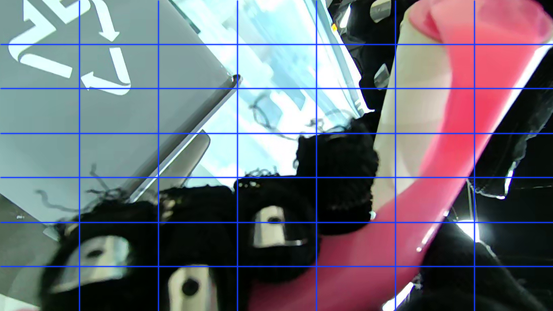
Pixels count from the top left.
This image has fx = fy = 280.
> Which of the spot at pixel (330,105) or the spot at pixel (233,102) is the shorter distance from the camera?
The spot at pixel (233,102)
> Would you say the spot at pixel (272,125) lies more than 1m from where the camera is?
Nope
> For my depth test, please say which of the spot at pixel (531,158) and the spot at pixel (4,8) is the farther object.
The spot at pixel (531,158)
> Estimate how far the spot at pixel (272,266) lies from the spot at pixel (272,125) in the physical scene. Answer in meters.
About 0.675m
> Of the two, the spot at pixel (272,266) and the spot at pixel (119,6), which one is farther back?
The spot at pixel (119,6)
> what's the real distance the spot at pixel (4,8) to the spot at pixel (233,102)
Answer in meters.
About 0.479m
